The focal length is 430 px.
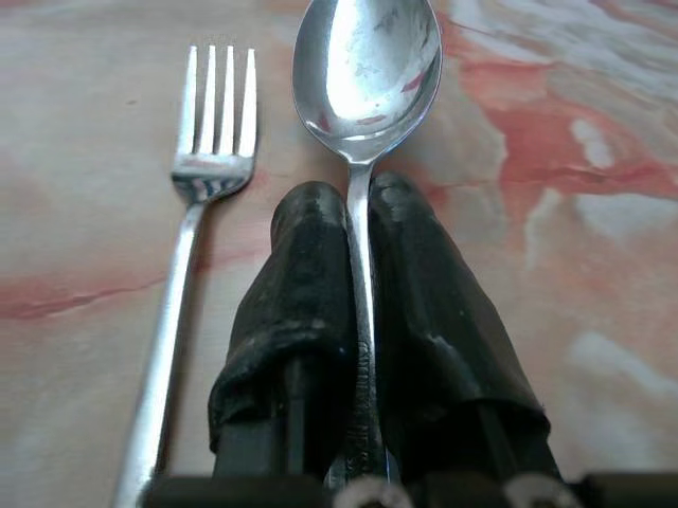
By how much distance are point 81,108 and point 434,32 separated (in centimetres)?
12.1

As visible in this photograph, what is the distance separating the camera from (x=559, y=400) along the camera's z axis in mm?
97

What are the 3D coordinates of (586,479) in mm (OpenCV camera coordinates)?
(31, 29, 55)

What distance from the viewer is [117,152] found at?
5.29 inches

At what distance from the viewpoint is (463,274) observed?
0.246 ft

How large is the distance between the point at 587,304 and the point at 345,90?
91 mm

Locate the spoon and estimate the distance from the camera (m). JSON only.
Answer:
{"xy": [366, 78], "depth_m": 0.128}

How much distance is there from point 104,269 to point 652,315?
0.142 m

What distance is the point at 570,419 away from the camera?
0.094 m

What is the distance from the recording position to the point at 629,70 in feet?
0.608

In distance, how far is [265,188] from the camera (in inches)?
4.98

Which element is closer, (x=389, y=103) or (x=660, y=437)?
(x=660, y=437)

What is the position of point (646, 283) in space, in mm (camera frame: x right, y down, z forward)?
(84, 8, 117)

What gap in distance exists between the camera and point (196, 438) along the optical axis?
8.4cm

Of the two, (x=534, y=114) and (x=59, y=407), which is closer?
(x=59, y=407)

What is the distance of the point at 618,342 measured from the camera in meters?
0.106

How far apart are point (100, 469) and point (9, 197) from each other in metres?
0.087
